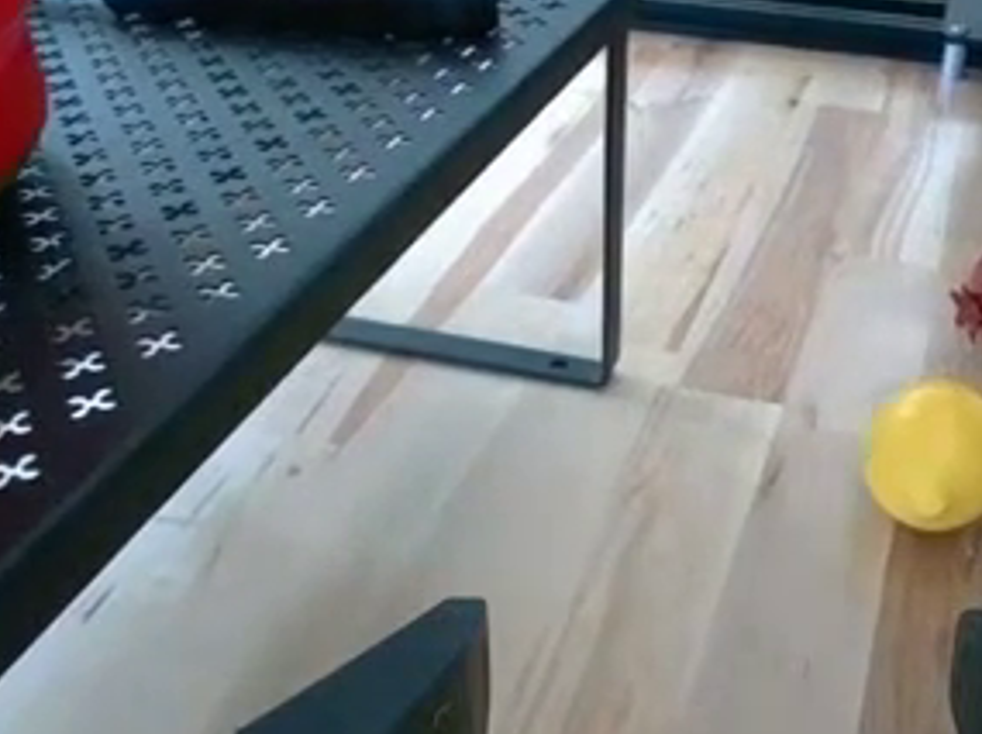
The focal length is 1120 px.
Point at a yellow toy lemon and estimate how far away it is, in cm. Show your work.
Pixel: (942, 439)
Edge pixels: (938, 380), (938, 528)
Size in pixels = 528 - 380 = 148 px
Actual size: about 4.5 cm
Depth = focal length * actual size / size in pixels = 1120 * 4.5 / 148 = 34.1 cm
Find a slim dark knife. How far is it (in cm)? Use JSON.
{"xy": [329, 1], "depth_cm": 27.7}
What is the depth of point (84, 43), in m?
0.273
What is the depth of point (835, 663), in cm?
29.9
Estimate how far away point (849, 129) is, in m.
0.582
